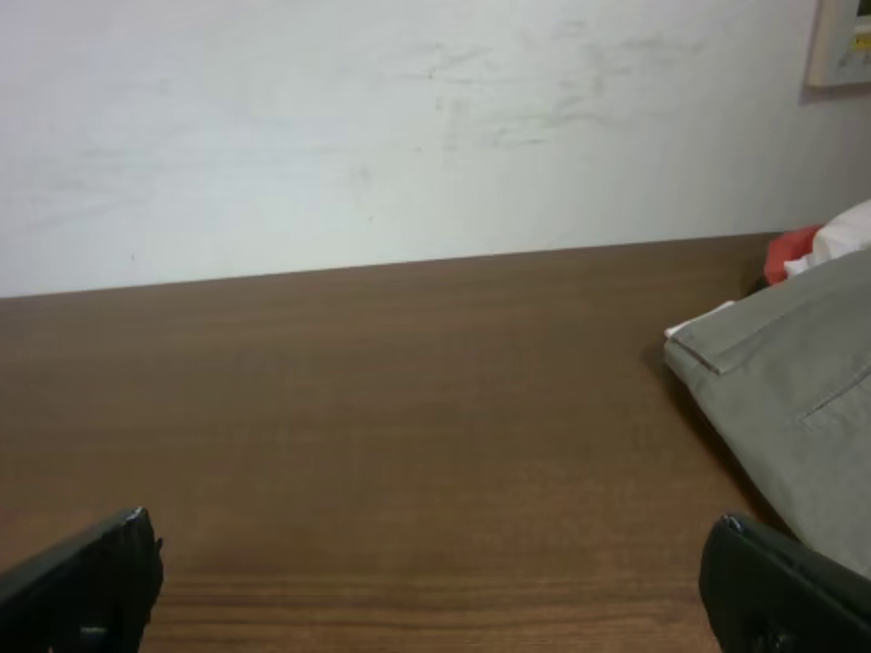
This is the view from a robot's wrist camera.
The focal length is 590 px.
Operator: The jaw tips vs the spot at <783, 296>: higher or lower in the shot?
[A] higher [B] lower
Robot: B
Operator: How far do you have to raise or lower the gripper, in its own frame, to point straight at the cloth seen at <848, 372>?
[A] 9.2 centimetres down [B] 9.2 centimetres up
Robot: A
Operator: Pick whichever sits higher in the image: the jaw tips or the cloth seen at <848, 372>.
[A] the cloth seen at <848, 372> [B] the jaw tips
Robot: A
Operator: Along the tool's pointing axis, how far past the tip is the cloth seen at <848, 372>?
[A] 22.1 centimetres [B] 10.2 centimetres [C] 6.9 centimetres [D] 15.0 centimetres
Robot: A
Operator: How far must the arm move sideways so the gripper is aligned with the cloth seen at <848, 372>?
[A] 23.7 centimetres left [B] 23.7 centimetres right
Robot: B
